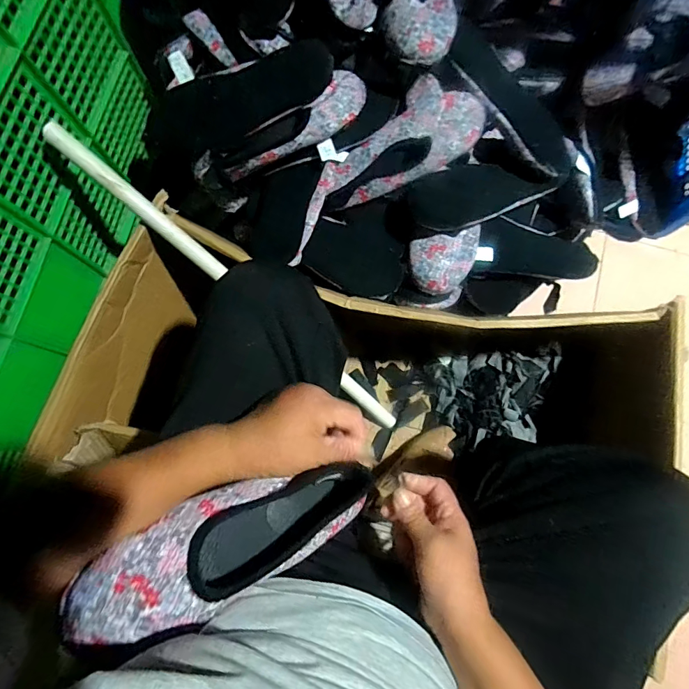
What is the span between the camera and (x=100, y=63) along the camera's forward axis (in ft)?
1.970

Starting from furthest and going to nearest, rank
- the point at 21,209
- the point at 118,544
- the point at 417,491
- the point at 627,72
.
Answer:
1. the point at 627,72
2. the point at 21,209
3. the point at 417,491
4. the point at 118,544

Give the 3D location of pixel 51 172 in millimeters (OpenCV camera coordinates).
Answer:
(-382, -225, 557)

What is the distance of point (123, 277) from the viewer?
0.579 meters

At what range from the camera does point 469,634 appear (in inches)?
12.96

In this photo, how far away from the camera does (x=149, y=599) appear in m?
0.299

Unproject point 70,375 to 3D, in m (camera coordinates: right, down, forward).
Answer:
(-0.349, 0.040, 0.543)

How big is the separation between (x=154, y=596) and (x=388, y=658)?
0.587ft

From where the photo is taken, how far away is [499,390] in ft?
2.451

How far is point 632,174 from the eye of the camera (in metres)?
0.809

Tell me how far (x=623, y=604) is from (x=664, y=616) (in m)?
0.032

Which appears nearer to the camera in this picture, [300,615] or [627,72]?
[300,615]

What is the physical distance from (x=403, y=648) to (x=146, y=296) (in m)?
0.550

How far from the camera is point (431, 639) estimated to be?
1.164ft

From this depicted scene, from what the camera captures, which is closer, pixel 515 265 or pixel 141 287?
pixel 141 287

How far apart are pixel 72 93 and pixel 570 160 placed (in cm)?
72.6

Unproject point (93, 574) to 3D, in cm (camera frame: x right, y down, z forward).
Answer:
(-17.9, 16.4, 30.4)

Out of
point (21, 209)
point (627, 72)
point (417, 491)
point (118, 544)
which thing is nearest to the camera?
point (118, 544)

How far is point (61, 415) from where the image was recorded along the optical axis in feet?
1.780

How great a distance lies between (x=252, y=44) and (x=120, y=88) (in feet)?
0.755

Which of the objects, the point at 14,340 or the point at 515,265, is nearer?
the point at 14,340

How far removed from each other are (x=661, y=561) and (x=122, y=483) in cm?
48.9

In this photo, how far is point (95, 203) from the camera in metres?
0.660
